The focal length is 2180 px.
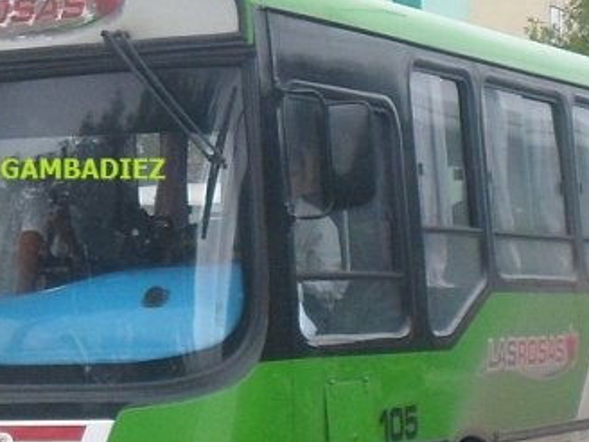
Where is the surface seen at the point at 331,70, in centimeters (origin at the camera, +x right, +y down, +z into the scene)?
(15, -63, 918)

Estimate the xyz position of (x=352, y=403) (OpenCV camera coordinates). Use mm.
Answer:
(240, 750, 8967)

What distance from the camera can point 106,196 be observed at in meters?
8.59

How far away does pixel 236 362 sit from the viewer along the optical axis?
27.3 ft

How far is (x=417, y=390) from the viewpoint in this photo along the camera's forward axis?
9540 mm

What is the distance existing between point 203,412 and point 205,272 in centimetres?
56

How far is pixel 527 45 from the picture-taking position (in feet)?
37.2

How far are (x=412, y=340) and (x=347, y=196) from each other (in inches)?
41.7

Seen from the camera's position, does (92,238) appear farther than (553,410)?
No

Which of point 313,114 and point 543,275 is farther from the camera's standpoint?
point 543,275

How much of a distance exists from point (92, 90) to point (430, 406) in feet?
7.08

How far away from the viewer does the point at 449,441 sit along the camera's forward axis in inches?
387

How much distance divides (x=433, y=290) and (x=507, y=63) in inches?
65.3

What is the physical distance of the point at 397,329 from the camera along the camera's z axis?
31.0 feet

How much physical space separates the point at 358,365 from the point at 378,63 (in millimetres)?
1420

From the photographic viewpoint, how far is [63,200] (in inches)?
341

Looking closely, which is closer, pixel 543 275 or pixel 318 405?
pixel 318 405

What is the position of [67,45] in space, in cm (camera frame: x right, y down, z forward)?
(-91, -70, 878)

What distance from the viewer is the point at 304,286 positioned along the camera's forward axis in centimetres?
872

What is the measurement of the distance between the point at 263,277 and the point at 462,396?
1901 mm

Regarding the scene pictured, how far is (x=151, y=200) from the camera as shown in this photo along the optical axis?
28.0 ft
